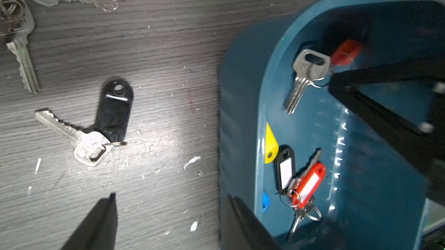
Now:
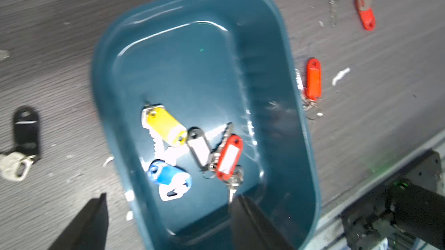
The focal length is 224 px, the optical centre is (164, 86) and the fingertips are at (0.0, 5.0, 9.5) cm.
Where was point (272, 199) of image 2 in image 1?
[338, 238]
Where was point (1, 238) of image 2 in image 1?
[54, 227]
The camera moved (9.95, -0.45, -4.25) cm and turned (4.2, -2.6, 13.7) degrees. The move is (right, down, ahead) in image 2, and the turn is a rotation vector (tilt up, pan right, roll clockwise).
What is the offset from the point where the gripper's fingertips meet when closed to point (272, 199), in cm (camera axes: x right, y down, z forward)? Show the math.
Match in image 1: (338, 238)
Lens distortion: small
Without the rotation = (338, 238) rotated by (-4.2, 2.6, -13.7) degrees = (401, 218)
Shift in x = 401 − 272 = 129 px
Pixels from centre = 401 − 164 = 237 px
Depth = (focal length × move right − pixels from centre × move ahead) / shift = (224 × 9.95 − 237 × (-4.25)) / 129 = (2228.8 − (-1007.25)) / 129 = 3236.05 / 129 = 25.1 cm
Right of the camera ≈ 12.1 cm
Down from the camera ≈ 11.9 cm
Offset = (right, down, depth) − fingertips = (12.1, 11.9, 25.1) − (0.0, 5.0, 9.5) = (12.1, 6.9, 15.6) cm
Between the fingers? no
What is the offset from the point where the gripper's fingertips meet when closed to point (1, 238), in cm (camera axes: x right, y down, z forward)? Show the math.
Match in image 1: (54, 227)
Lens distortion: small
Without the rotation = (54, 227) rotated by (-4.2, 2.6, -13.7) degrees = (100, 270)
Shift in x = 100 − 1 = 99 px
Pixels from centre = 100 − 164 = -64 px
Depth = (focal length × move right − pixels from centre × move ahead) / shift = (224 × 9.95 − (-64) × (-4.25)) / 99 = (2228.8 − 272) / 99 = 1956.8 / 99 = 19.8 cm
Right of the camera ≈ -14.4 cm
Down from the camera ≈ 12.7 cm
Offset = (right, down, depth) − fingertips = (-14.4, 12.7, 19.8) − (0.0, 5.0, 9.5) = (-14.4, 7.7, 10.3) cm
Between the fingers? no
